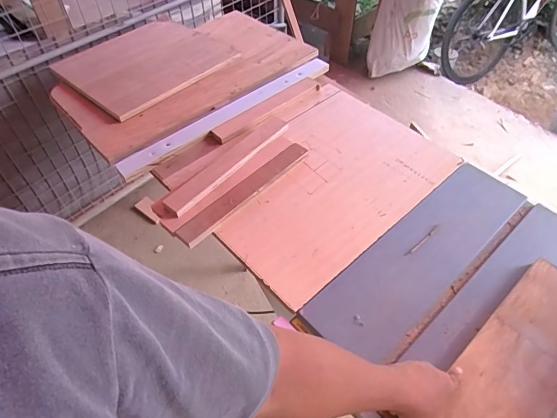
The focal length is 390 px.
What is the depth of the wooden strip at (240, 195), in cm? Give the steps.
Endpoints: (181, 241), (301, 146)
Physical size ≈ 33.6 cm
Size in pixels = sqrt((301 - 181)^2 + (241 - 146)^2) = 153 px
Distance from the camera = focal length * physical size / size in pixels = 390 * 33.6 / 153 = 85.6 cm
